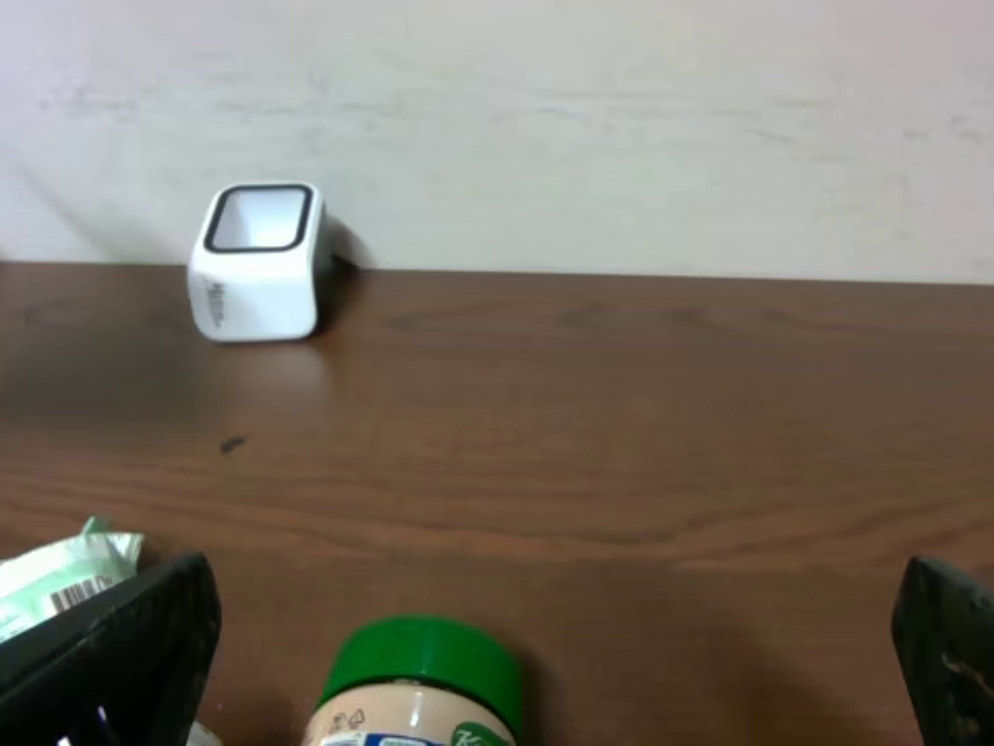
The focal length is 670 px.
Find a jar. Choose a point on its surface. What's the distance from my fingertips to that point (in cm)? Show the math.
Where the fingertips would meet: pixel (547, 617), depth ≈ 9.5 cm
Jar: pixel (423, 686), depth ≈ 19.4 cm
Ahead = object depth - fingertip depth = 19.4 - 9.5 = 9.9 cm
Right of the fingertips ≈ -3.6 cm
Down from the fingertips ≈ 5.7 cm
Distance = √(ahead² + right² + down²) = √(9.9² + (-3.6)² + 5.7²) = 12.0 cm
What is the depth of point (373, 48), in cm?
52.7
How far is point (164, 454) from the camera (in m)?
0.388
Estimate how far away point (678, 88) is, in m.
0.534
